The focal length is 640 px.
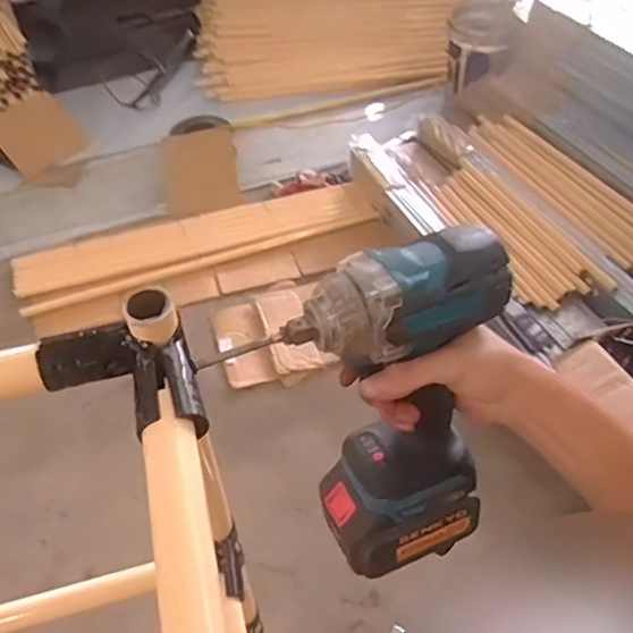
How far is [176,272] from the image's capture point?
198.7cm

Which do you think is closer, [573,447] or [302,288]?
[573,447]

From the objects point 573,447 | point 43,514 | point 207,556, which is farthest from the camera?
point 43,514

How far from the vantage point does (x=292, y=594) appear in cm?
135.0

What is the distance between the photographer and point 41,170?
88.81 inches

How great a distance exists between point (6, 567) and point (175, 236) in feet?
3.718

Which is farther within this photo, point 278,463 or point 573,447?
point 278,463

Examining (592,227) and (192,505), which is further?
(592,227)

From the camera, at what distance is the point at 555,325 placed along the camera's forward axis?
69.22 inches

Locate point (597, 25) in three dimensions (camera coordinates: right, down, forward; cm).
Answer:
(89.9, -93.2, 203.9)

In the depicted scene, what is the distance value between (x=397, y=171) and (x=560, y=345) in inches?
30.58

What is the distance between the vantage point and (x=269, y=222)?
2.211 m

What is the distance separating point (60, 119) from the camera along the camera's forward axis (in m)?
2.238

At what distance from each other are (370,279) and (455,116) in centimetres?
224.0

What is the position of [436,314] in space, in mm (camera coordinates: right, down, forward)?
(72, -1, 385)

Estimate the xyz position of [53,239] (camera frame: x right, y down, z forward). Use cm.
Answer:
(-87.3, -25.5, 211.7)

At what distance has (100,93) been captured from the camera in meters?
2.551

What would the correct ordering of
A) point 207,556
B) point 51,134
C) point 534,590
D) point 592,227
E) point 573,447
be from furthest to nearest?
1. point 51,134
2. point 592,227
3. point 534,590
4. point 573,447
5. point 207,556

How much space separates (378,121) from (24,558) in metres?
1.915

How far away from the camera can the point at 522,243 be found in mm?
1946

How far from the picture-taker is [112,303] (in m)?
1.888

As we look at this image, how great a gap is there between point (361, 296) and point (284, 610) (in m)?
1.156

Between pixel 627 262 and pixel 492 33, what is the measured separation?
3.242 feet
